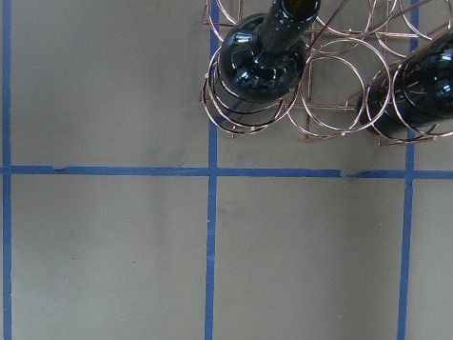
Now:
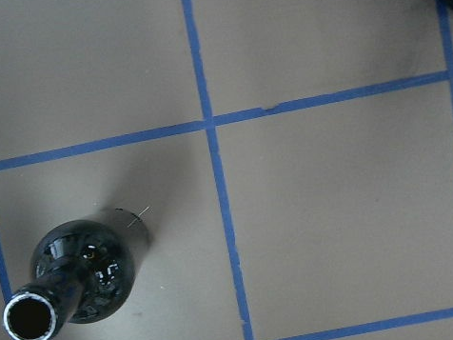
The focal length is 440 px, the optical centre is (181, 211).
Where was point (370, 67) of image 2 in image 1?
[147, 152]
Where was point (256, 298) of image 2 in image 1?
[19, 324]
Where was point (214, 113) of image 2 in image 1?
[12, 163]
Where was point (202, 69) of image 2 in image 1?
[8, 124]
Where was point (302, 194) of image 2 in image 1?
[73, 245]
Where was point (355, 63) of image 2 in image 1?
[135, 147]
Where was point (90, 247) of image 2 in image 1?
out of view
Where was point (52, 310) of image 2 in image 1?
out of view
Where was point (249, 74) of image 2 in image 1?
[47, 137]
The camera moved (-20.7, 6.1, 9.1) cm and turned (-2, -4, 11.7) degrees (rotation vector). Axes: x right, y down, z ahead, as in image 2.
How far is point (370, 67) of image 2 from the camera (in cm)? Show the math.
Same point in image 1: (147, 152)
Lens distortion: small
Corrected for the turn = (147, 152) rotated by (2, 4, -11.7) degrees = (165, 142)
Parallax in x = 165 - 370 = -205 px
Pixels from centre = 165 - 181 = -16 px
Depth = (focal length * move right - pixels from centre * move ahead) / parallax = (440 * (-20.7) - (-16) * 9.1) / (-205) = (-9108 - (-145.6)) / (-205) = -8962.4 / (-205) = 43.7 cm
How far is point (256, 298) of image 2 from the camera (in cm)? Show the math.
Same point in image 1: (19, 324)
Lens distortion: small
Corrected for the turn = (19, 324) rotated by (2, 4, -11.7) degrees = (78, 332)
Parallax in x = 78 - 256 = -178 px
Pixels from centre = 78 - 181 = -103 px
Depth = (focal length * move right - pixels from centre * move ahead) / parallax = (440 * (-20.7) - (-103) * 9.1) / (-178) = (-9108 - (-937.3)) / (-178) = -8170.7 / (-178) = 45.9 cm
